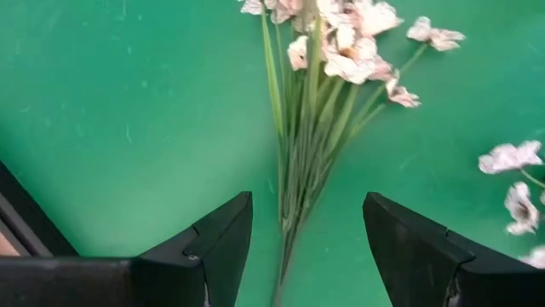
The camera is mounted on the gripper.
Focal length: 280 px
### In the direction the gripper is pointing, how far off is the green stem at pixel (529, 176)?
8.6 centimetres.

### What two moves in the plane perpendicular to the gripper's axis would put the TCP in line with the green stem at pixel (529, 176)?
Right 17.4 centimetres, then down 2.6 centimetres.

